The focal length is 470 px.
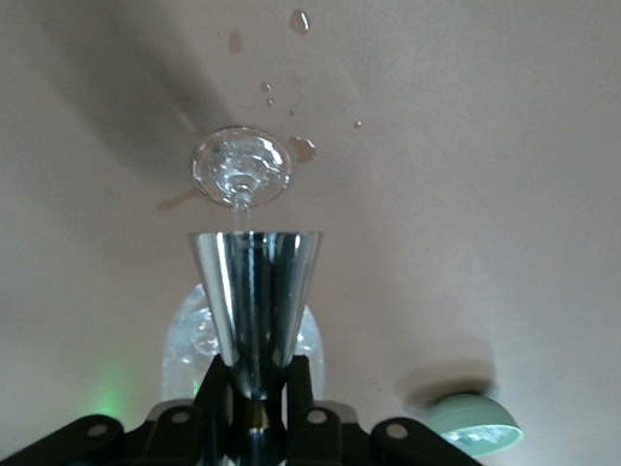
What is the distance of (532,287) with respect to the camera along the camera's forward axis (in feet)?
1.54

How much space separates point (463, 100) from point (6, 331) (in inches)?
17.83

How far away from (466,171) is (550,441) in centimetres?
72.8

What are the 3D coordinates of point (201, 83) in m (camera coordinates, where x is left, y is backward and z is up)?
(0.064, -0.270, 0.088)

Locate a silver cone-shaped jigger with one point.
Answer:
[256,298]

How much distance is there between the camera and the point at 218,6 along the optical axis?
0.781 feet

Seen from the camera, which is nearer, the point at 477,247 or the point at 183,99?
the point at 183,99

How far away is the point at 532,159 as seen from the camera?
34.2cm

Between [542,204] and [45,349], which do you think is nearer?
[542,204]

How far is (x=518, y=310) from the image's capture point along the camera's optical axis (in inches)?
19.62

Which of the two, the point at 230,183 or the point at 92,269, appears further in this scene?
the point at 92,269

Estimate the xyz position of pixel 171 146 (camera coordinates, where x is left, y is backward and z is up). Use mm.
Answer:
(91, -300, 57)

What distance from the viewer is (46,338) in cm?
45.3

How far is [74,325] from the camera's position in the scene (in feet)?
1.45

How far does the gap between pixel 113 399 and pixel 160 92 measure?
44.1 cm

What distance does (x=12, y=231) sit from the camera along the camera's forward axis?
341 mm

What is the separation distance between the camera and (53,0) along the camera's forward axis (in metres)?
0.23

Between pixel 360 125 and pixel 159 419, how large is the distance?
23.2 cm
